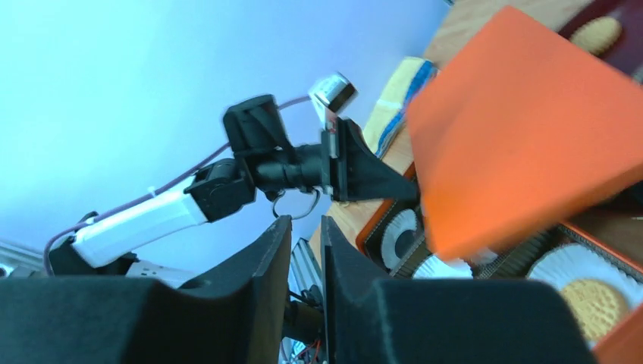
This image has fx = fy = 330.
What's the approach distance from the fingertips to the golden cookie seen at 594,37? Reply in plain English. Around 285 millimetres to go.
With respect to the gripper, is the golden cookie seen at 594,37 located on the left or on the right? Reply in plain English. Right, judging by the image.
